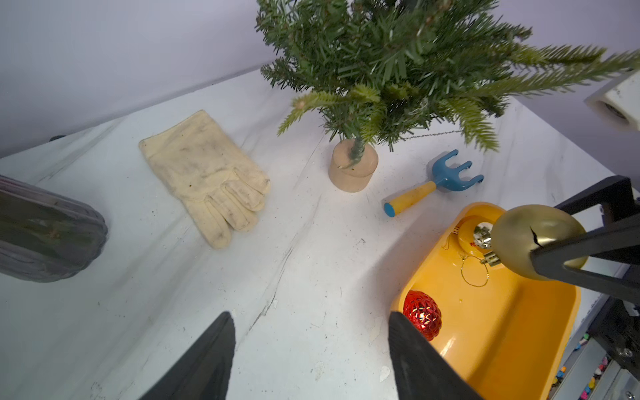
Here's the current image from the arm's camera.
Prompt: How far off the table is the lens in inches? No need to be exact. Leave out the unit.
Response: 14

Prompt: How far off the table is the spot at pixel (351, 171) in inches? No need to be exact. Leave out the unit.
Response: 2

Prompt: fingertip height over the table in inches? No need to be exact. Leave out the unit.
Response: 9

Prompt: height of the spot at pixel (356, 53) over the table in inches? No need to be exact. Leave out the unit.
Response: 10

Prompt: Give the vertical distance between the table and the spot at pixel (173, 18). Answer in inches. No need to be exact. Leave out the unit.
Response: 4

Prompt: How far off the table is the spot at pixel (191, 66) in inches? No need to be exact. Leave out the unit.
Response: 1

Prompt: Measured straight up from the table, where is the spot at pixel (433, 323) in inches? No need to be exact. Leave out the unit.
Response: 2

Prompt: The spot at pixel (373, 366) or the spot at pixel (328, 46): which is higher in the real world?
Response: spot at pixel (328, 46)

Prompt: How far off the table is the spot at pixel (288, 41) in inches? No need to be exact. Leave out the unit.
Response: 9

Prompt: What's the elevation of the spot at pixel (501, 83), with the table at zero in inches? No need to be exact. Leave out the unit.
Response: 9

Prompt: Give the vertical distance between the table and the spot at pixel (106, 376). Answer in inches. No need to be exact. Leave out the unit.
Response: 0

